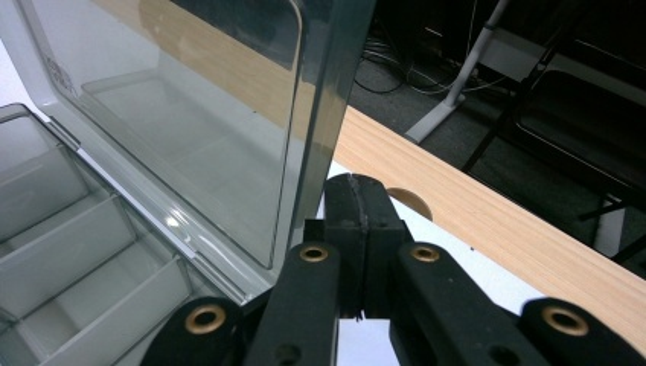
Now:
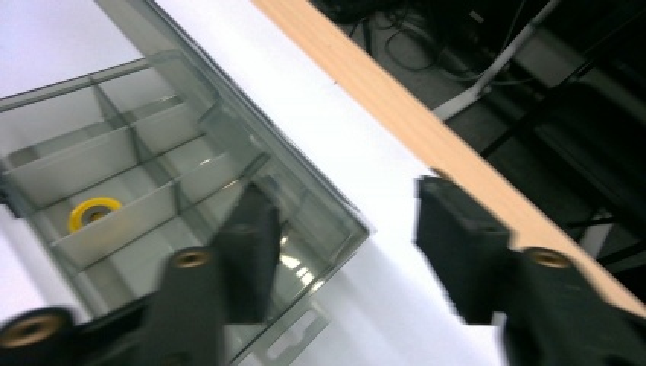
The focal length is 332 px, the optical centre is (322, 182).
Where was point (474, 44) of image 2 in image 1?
[439, 58]
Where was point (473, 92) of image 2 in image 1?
[447, 102]
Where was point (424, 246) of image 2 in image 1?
on the gripper
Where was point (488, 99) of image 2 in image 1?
[464, 107]
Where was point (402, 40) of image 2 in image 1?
[368, 67]
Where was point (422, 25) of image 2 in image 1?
[384, 50]
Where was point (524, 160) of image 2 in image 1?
[516, 160]
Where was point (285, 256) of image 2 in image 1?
hidden
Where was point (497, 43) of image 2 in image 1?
[460, 52]
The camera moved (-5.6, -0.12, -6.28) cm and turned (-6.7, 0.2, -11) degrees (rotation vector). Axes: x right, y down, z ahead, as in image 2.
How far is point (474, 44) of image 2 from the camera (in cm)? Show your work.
Match in image 1: (439, 58)
Lens distortion: small
Corrected for the turn = (439, 58) rotated by (6.7, -0.2, 11) degrees = (470, 38)
Shift in y = 38 - 44 = -6 px, too small to triangulate
Depth by eye ≈ 179.9 cm
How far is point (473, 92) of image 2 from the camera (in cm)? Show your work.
Match in image 1: (447, 102)
Lens distortion: small
Corrected for the turn = (447, 102) rotated by (6.7, -0.2, 11) degrees = (467, 86)
Shift in x = 467 - 473 = -6 px, too small to triangulate
Depth by eye ≈ 151.9 cm
